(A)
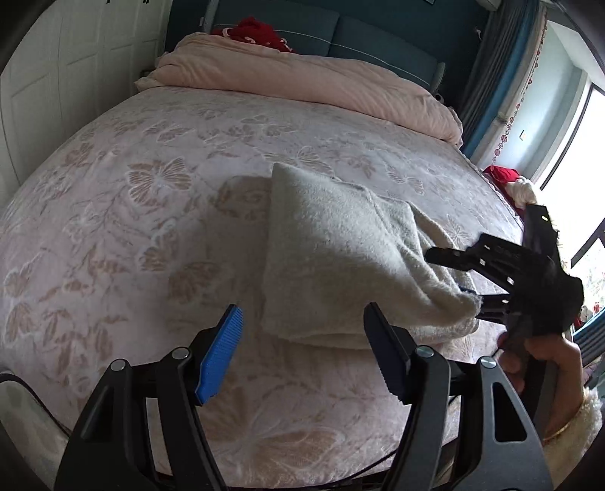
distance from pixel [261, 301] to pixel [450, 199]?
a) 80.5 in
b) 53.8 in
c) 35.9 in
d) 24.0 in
d)
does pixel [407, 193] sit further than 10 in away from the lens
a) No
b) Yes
b)
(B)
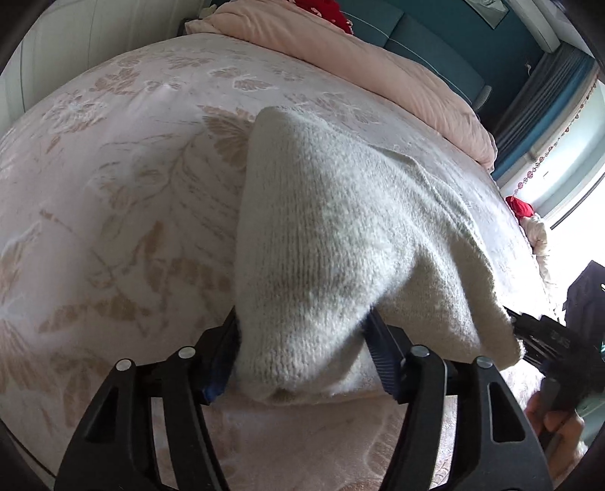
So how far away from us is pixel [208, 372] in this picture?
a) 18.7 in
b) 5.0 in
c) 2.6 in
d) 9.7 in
c)
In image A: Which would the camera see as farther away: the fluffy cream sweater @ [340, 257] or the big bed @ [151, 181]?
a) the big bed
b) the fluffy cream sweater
a)
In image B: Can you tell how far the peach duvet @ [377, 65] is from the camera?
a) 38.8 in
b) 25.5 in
b)
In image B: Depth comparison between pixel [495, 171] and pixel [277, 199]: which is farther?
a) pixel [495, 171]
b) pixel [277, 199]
a)
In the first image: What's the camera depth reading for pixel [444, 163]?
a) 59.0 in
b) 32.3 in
b)
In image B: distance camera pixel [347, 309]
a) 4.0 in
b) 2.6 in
a)
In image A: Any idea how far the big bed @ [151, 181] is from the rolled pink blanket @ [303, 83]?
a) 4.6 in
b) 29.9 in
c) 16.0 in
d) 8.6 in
b)
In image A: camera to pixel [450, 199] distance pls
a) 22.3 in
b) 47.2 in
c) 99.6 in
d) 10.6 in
a)
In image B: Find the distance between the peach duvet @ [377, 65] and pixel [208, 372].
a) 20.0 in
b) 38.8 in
b)
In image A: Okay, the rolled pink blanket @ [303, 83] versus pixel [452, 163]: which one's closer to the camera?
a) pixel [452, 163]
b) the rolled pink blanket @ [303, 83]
b)
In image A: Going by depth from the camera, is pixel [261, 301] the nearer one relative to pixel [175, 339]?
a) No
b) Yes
a)
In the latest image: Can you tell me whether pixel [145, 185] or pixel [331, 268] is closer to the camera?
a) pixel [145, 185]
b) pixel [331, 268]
b)
